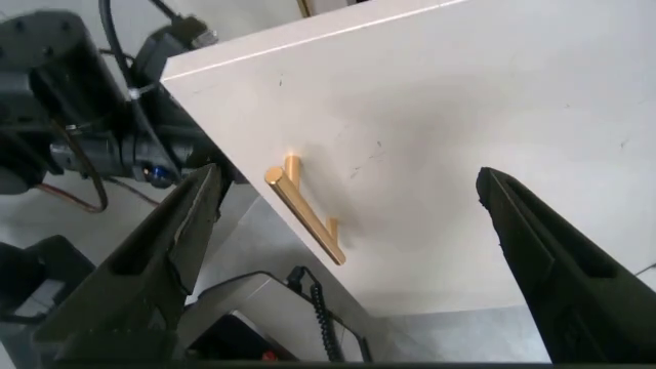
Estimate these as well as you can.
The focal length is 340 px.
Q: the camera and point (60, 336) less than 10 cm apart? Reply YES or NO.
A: YES
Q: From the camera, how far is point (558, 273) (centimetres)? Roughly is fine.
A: 8
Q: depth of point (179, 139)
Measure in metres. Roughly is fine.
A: 0.28
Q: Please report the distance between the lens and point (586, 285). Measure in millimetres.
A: 74
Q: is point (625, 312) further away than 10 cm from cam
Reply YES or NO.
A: NO
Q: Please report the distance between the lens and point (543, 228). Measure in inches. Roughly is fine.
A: 4
